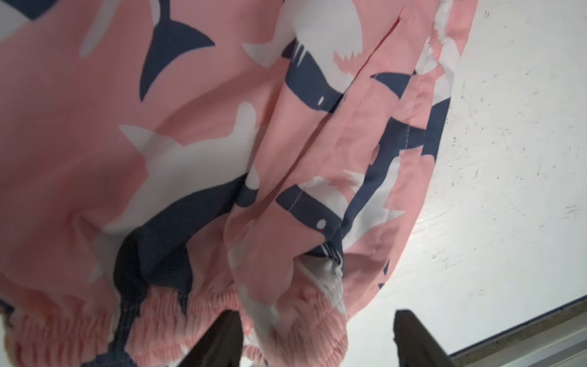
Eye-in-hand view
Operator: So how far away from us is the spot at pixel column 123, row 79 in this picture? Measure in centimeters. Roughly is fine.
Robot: approximately 13 cm
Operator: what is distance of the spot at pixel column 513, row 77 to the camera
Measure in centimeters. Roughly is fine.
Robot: approximately 16 cm
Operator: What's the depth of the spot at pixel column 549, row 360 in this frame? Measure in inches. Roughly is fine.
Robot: approximately 8 in
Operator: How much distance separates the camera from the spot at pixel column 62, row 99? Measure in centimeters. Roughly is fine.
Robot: approximately 13 cm
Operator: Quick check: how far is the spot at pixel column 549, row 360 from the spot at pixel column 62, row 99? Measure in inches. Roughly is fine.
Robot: approximately 13 in
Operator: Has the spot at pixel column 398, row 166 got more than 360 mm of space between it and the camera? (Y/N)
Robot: N
